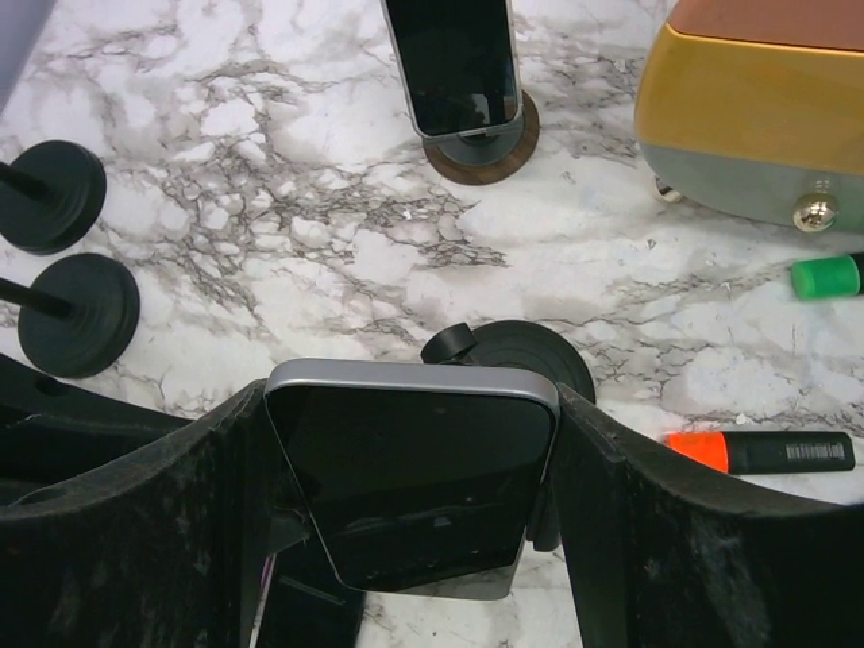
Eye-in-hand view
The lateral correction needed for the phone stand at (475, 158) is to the right.
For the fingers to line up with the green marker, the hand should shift 25.4 centimetres right.
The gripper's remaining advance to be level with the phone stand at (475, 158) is 28.5 centimetres.
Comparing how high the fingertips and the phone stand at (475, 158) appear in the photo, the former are lower.
